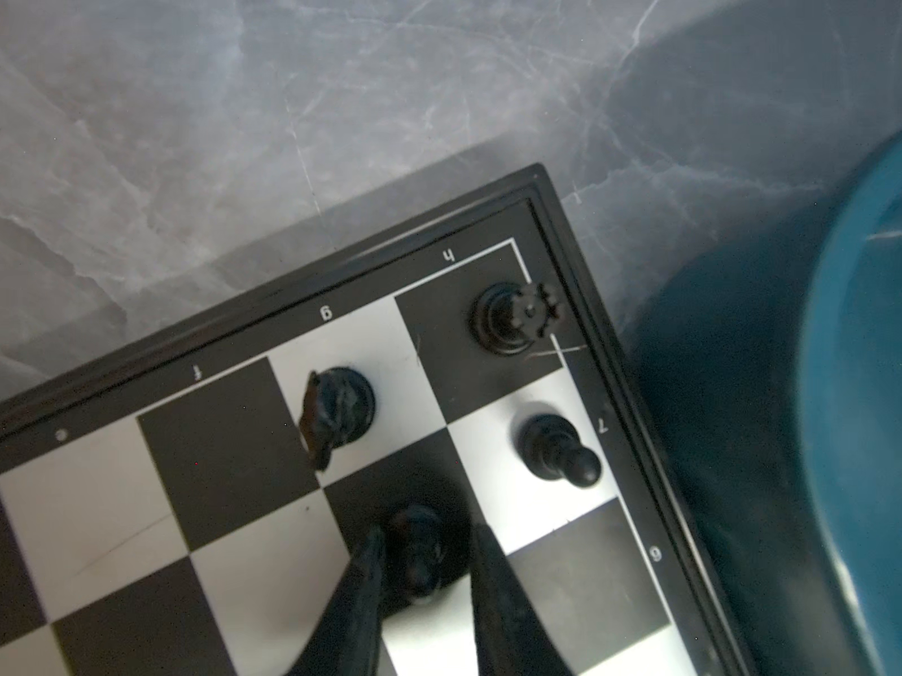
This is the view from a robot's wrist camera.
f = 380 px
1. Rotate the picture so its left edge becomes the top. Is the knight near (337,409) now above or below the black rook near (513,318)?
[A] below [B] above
[B] above
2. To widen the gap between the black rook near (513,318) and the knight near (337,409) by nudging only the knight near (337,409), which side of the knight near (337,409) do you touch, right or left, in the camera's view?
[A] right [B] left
[A] right
